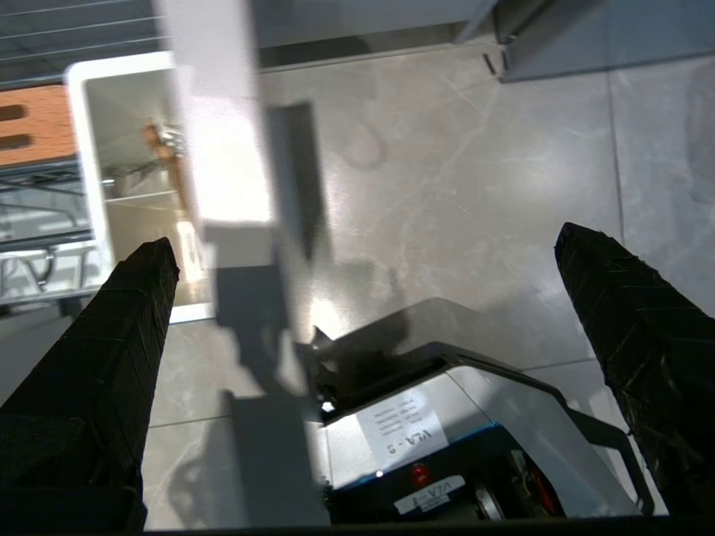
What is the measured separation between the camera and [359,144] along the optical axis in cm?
85.0

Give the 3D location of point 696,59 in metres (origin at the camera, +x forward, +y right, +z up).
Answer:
(0.885, 0.590, 0.364)

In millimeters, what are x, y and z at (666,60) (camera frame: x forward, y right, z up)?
(877, 534, 360)

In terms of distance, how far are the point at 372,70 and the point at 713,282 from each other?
2.413ft

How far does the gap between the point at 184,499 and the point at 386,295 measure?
1.766ft

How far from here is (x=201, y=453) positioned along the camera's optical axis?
0.874 m

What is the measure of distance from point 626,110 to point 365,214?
1.631ft

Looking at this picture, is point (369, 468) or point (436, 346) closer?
point (369, 468)

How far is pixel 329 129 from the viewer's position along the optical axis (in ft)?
2.768

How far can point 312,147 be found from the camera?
2.767 ft

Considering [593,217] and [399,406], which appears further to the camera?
[593,217]

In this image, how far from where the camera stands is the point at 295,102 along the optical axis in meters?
0.834

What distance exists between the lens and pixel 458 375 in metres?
0.650

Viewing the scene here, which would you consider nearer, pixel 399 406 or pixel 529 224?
pixel 399 406

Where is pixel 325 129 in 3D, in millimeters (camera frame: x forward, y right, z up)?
(843, -59, 239)

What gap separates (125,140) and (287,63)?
58.0 cm

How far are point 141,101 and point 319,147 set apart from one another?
0.565 meters

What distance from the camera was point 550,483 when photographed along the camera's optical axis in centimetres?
68.4

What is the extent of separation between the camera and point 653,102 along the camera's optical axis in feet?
2.916

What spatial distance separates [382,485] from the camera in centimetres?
65.4

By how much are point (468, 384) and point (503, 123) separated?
473 mm
